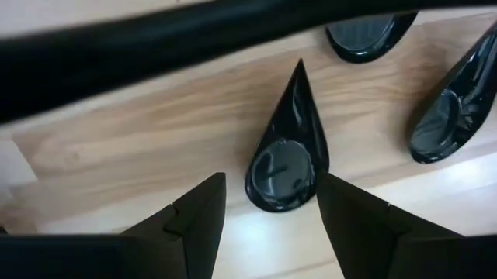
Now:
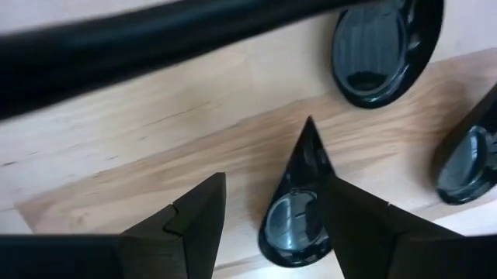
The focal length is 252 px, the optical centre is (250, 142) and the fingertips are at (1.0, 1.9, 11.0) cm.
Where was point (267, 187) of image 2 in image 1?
[254, 135]
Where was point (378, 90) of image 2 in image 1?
[366, 46]
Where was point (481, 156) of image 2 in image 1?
[453, 119]
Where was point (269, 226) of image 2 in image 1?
[255, 173]
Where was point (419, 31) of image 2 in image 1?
out of view
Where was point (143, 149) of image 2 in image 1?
[139, 87]
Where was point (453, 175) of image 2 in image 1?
[424, 135]
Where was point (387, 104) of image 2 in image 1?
[373, 59]
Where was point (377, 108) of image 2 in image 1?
[363, 63]
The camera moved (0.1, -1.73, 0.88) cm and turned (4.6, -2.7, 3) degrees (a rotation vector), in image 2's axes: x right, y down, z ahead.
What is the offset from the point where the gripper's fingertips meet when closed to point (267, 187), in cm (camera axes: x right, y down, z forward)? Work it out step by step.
Match in image 1: (254, 135)
Lens distortion: small
With the camera's turn undone = (254, 135) rotated by (-4.6, 2.7, -3) degrees = (266, 155)
Parallax in y = 155 − 187 = -32 px
Pixels from centre = 155 − 142 = 13 px
Depth = (focal length × move down − pixels from centre × move ahead) / parallax = (252 × (-1.73) − 13 × 0.88) / (-32) = (-435.96 − 11.44) / (-32) = -447.4 / (-32) = 14.0 cm
Right of the camera = (x − centre x) × depth / focal length = (267 − 250) × 14.0 / 252 = 0.9 cm
Down from the camera = (y − centre y) × depth / focal length = (187 − 142) × 14.0 / 252 = 2.5 cm
Offset = (right, down, depth) − fingertips = (0.9, 2.5, 14.0) − (1.0, 1.9, 11.0) = (-0.1, 0.6, 3.0) cm
If I closed now, would that point be between the fingertips? no
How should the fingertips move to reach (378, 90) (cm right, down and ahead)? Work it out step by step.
Match in image 1: (366, 46)
Lens distortion: small
With the camera's turn undone = (366, 46) rotated by (-4.6, 2.7, -3) degrees = (373, 61)
Parallax in y = 61 − 90 = -29 px
Pixels from centre = 61 − 142 = -81 px
Depth = (focal length × move down − pixels from centre × move ahead) / parallax = (252 × (-1.73) − (-81) × 0.88) / (-29) = (-435.96 − (-71.28)) / (-29) = -364.68 / (-29) = 12.6 cm
Right of the camera = (x − centre x) × depth / focal length = (378 − 250) × 12.6 / 252 = 6.4 cm
Down from the camera = (y − centre y) × depth / focal length = (90 − 142) × 12.6 / 252 = -2.6 cm
Offset = (right, down, depth) − fingertips = (6.4, -2.6, 12.6) − (1.0, 1.9, 11.0) = (5.4, -4.5, 1.6) cm
If I closed now, would that point be between the fingertips? no
